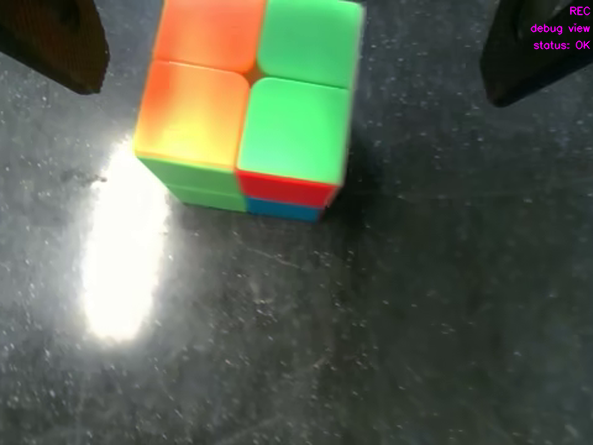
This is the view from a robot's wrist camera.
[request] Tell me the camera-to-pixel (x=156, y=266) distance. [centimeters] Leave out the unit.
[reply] 14.2
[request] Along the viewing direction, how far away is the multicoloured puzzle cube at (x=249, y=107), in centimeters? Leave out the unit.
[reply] 9.9
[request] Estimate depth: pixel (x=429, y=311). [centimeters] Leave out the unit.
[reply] 14.7
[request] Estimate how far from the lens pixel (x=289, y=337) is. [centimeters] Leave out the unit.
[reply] 14.2
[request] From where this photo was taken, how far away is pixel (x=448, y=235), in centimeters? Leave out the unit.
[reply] 15.2
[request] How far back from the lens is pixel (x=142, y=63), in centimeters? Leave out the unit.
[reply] 15.4
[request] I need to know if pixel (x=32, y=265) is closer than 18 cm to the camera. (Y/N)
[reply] Y.
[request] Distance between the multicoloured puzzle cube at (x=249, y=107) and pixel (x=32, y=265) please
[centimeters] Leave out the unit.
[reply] 10.0
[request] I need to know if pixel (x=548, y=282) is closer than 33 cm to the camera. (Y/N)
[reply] Y.
